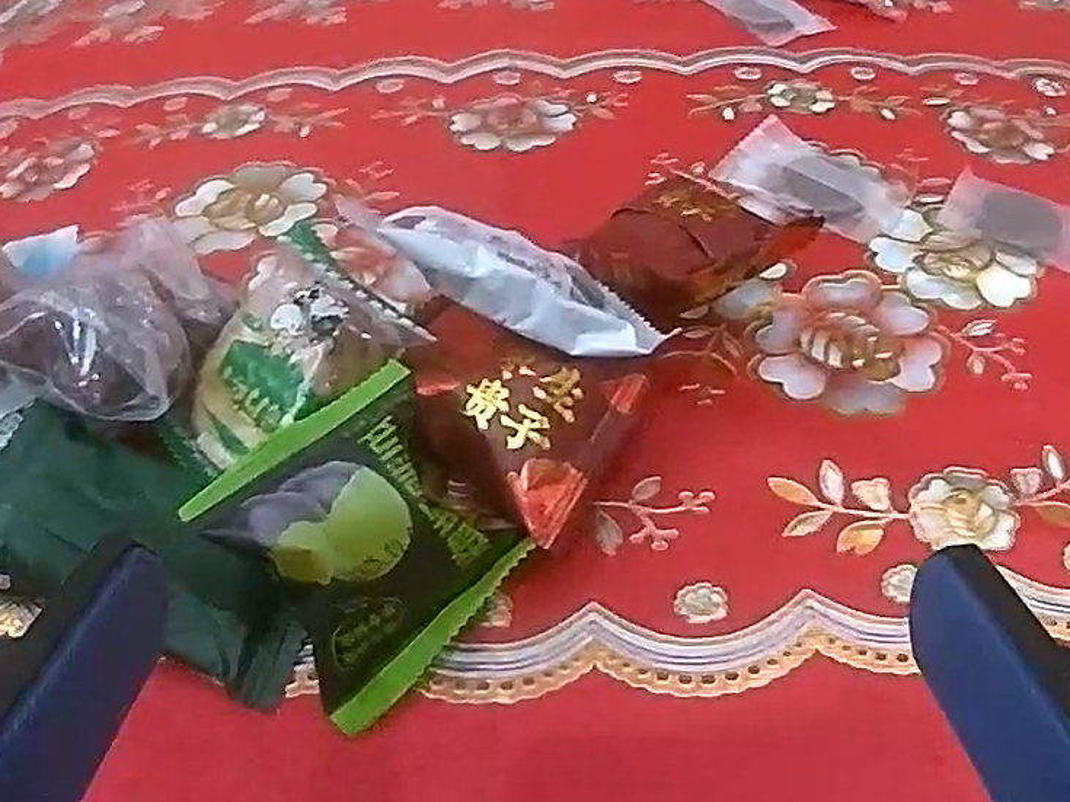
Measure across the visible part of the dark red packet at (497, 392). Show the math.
Real size ≈ 5.5 cm
Opposite edges: (423, 346), (609, 462)
Apparent size = √((609 - 423)² + (462 - 346)²) = 219 px
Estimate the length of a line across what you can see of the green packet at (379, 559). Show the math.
Real size ≈ 6.0 cm
Opposite edges: (282, 428), (443, 645)
Apparent size = √((443 - 282)² + (645 - 428)²) = 270 px
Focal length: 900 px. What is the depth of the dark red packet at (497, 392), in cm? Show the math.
Distance from the camera = focal length · real size / apparent size = 900 · 5.5 / 219 = 22.6 cm
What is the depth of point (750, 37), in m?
0.389
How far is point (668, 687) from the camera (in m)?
0.184
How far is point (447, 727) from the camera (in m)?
0.179
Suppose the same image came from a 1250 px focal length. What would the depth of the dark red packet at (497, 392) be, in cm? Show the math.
Distance from the camera = focal length · real size / apparent size = 1250 · 5.5 / 219 = 31.4 cm
